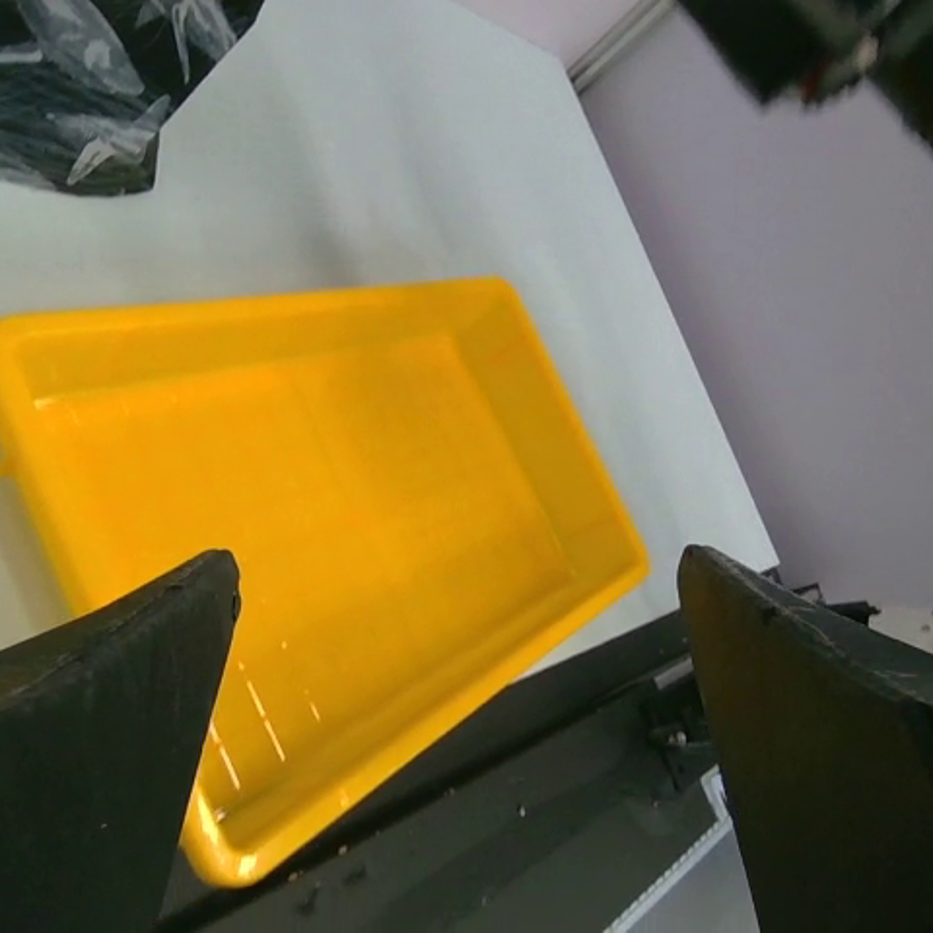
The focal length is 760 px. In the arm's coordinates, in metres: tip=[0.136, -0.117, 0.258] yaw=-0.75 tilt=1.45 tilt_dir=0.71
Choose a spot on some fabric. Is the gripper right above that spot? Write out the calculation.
Fabric: at (28, 92)
Where the gripper would land: (69, 747)
Error right in the image ≈ -0.105 m
Error up in the image ≈ 0.311 m
Image right, in the arm's axes = (cos(yaw), sin(yaw)) = (cos(-0.75), sin(-0.75)) = (0.732, -0.682)
Image up, in the arm's axes = (-sin(yaw), cos(yaw)) = (0.682, 0.732)
Move = error right × image right + error up × image up = -0.105 × (0.732, -0.682) + 0.311 × (0.682, 0.732) = (0.135, 0.299) m
Target = tip + move = (0.136, -0.117) + (0.135, 0.299) = (0.271, 0.182) m
Length of the move = √(0.135² + 0.299²) = 0.328 m
Lined up (within 0.02 m)? 0.328 ≥ 0.02, so no
